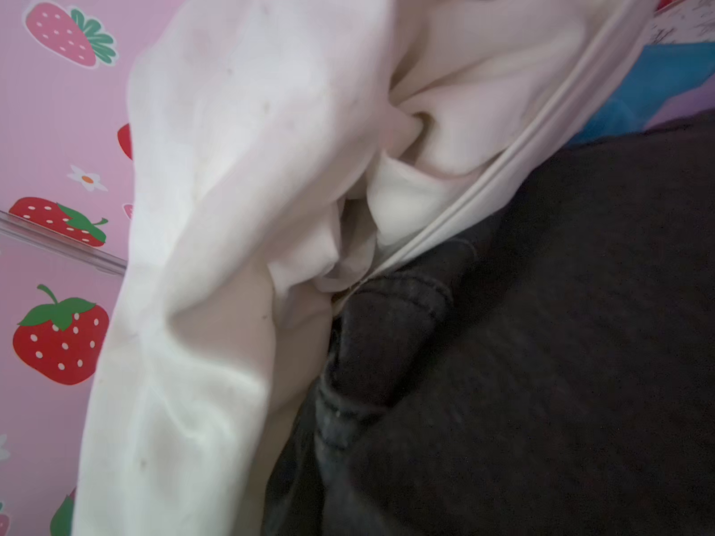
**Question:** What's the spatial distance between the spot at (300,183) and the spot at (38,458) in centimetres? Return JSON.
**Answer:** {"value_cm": 93}

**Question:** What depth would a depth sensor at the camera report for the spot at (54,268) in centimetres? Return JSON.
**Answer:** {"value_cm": 70}

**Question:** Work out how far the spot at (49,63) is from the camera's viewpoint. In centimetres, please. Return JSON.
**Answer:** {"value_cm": 37}

